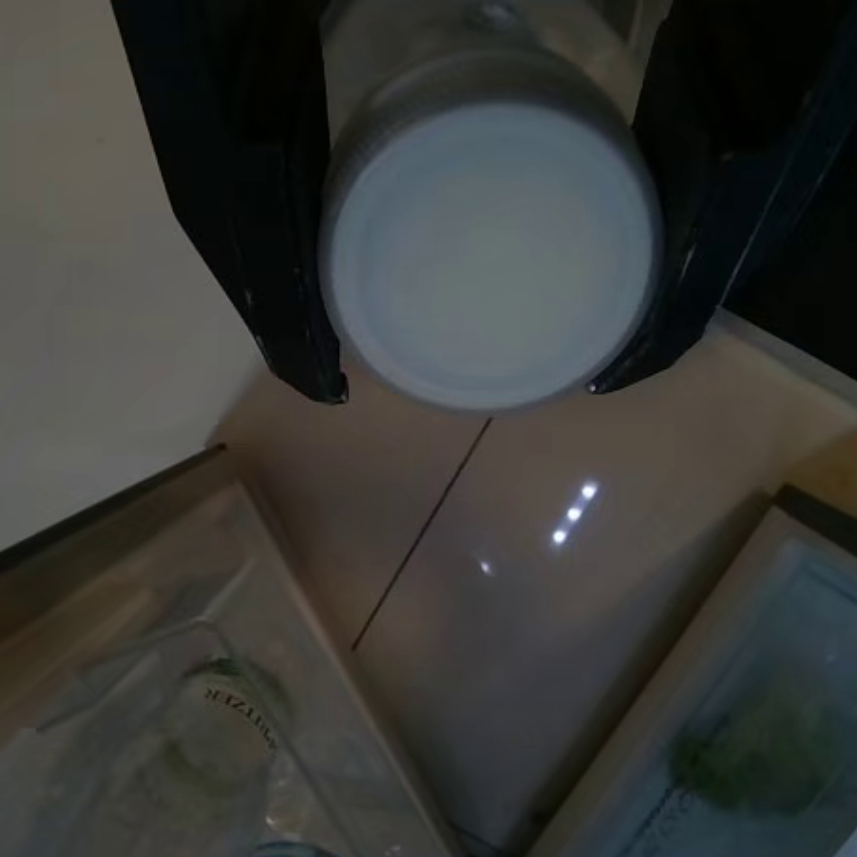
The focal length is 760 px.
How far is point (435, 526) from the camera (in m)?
0.779
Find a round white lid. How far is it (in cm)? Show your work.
Position in the image: (490, 264)
Endpoints: (323, 255), (656, 255)
Apparent span = 656 - 323 = 333 px
Real span: about 3.3 cm
Depth = focal length * real span / apparent span = 760 * 3.3 / 333 = 7.5 cm
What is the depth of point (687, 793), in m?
0.630
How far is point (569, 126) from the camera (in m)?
0.067
